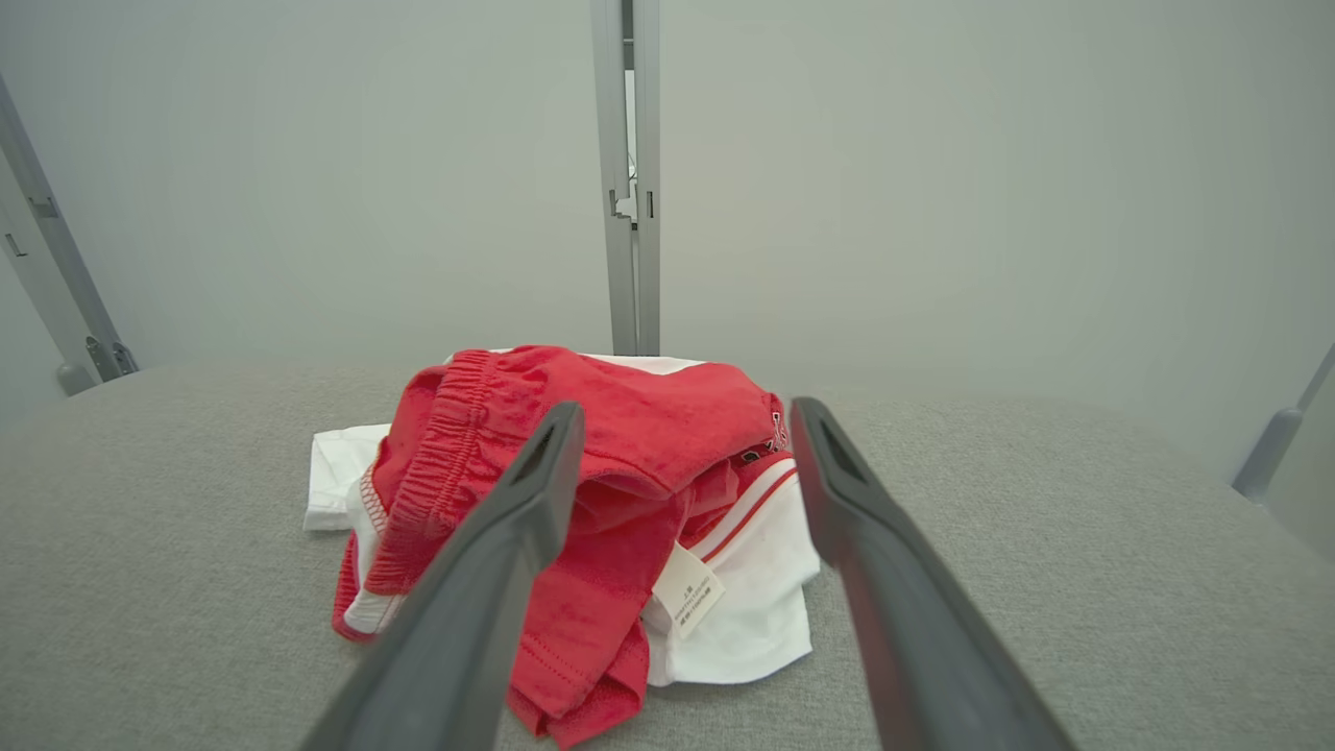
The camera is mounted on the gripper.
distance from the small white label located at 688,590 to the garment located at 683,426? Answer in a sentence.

A straight line from the small white label located at 688,590 to the garment located at 683,426 would be 6.9 cm long.

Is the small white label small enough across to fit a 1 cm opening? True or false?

false

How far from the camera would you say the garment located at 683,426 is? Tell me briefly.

The depth of the garment located at 683,426 is 20.6 cm.

